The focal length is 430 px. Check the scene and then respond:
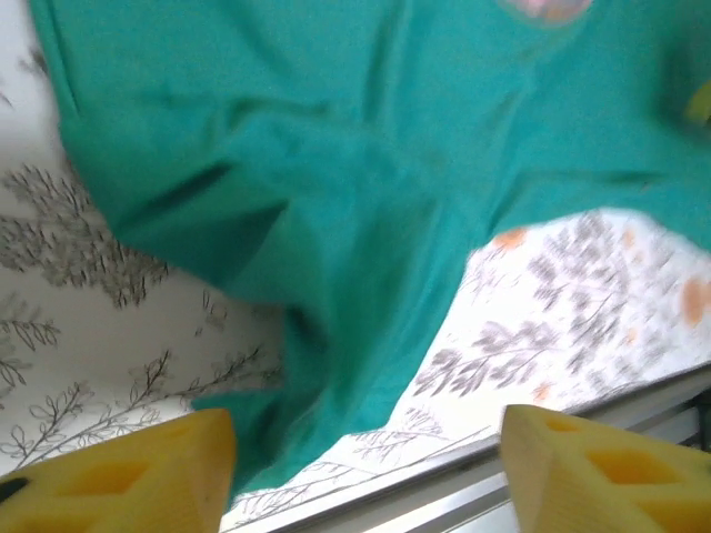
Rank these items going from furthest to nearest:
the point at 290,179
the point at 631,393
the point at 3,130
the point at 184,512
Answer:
1. the point at 631,393
2. the point at 290,179
3. the point at 3,130
4. the point at 184,512

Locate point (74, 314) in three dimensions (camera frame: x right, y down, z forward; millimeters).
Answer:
(-89, 15, 134)

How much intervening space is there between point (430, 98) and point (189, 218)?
0.125 meters

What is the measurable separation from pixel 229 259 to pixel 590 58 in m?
0.254

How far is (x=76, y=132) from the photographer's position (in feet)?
0.429

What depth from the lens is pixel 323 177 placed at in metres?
0.171

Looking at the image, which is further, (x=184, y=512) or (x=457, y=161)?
(x=457, y=161)

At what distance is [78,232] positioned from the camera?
0.134 m

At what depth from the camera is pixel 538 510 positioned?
76 millimetres

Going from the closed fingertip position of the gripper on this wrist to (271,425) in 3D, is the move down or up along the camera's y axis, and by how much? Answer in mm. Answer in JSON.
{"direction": "down", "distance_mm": 20}

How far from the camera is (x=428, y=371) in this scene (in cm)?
20.5

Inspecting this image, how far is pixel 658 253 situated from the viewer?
12.33 inches

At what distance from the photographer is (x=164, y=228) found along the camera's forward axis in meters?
0.138

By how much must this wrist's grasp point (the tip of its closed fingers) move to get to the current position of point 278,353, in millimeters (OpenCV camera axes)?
(-33, -1, 74)

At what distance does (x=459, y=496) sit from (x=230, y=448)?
161 mm

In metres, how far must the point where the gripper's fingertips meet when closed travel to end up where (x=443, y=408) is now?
0.128

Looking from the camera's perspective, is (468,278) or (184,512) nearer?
(184,512)

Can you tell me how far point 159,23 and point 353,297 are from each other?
11.5 centimetres

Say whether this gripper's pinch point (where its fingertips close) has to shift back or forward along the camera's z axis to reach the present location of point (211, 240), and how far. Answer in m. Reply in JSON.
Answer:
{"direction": "forward", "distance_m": 0.047}

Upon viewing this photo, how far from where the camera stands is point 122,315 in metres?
0.141

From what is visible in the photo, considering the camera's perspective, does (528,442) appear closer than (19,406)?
Yes

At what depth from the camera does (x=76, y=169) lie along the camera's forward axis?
133mm

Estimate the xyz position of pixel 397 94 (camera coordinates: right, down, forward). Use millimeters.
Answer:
(17, -76, 191)

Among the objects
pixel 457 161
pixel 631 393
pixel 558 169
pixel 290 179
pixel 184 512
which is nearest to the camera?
pixel 184 512

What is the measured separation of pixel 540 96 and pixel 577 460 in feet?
0.738

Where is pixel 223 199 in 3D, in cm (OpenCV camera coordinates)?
(-4.4, -2.2, 14.1)

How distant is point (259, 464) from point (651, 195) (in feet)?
0.995
